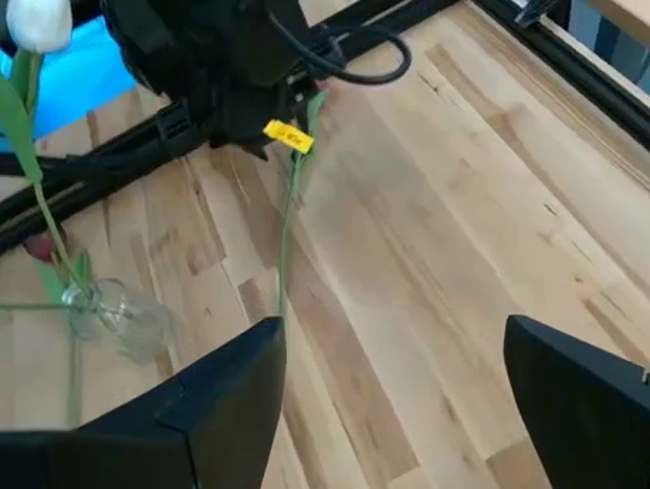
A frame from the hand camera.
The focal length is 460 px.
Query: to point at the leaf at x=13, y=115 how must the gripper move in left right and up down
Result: Left: 238 mm and up: 37 mm
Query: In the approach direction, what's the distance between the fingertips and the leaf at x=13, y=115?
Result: Approx. 217 mm
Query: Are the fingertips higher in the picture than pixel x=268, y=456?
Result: Yes
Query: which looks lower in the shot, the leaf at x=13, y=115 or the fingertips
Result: The fingertips
